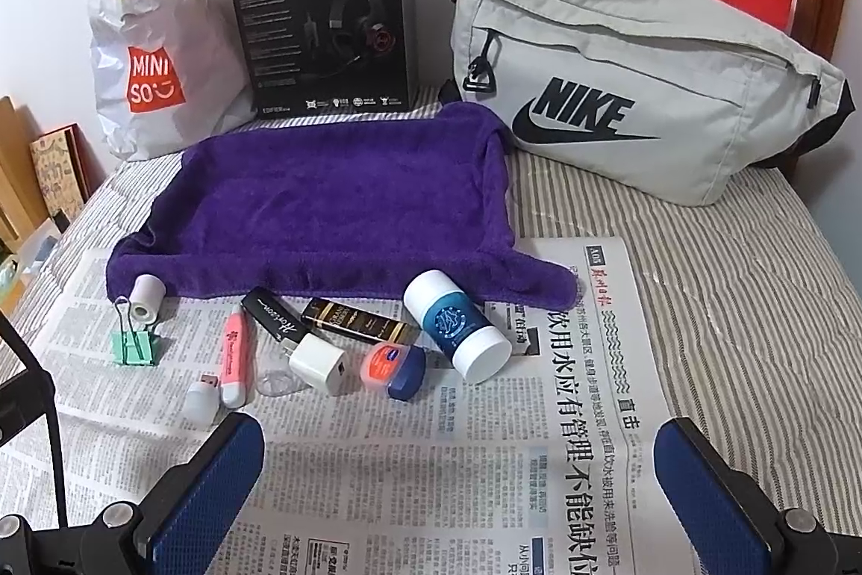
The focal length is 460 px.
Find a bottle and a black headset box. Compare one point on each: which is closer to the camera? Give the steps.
Bottle: at (478, 349), depth: about 26.6 cm
Black headset box: at (324, 12), depth: about 44.5 cm
Depths: 26.6 < 44.5
Closer to the camera: bottle
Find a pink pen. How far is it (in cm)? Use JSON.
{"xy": [233, 379], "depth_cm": 27.5}
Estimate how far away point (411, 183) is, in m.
0.428
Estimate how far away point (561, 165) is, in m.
0.457
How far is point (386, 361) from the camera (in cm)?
27.5
